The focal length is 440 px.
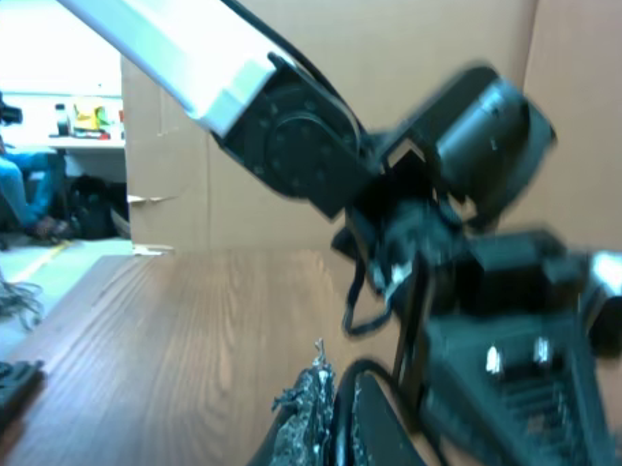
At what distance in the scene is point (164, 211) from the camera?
2.959 ft

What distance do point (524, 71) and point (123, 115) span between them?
82.3 cm

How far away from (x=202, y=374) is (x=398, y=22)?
2.429 feet

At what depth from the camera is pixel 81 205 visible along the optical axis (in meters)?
3.59

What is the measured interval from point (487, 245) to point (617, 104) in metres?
0.62

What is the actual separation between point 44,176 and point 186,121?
3265 mm

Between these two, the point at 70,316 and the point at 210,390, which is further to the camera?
the point at 70,316

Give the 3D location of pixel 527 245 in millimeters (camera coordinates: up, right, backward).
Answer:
(-5, 88, -172)

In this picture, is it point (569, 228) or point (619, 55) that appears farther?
point (569, 228)

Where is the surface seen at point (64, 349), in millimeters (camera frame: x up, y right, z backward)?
(-146, -307, -581)

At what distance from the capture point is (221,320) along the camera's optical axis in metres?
0.66

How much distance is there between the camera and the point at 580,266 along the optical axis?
169mm

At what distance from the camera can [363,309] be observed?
691mm

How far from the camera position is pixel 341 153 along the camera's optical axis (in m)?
0.23

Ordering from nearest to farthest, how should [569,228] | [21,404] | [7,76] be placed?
[21,404], [569,228], [7,76]

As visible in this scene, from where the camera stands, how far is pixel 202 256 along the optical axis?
0.91 metres

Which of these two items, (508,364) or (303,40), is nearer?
(508,364)

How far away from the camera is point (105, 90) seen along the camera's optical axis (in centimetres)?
366.9

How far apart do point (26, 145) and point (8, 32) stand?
0.83 metres

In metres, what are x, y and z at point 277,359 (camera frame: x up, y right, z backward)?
(-0.158, -0.040, -0.561)

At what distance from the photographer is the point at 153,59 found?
0.24 m

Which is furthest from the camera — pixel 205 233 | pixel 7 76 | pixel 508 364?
pixel 7 76

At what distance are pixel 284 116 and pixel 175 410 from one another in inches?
14.33
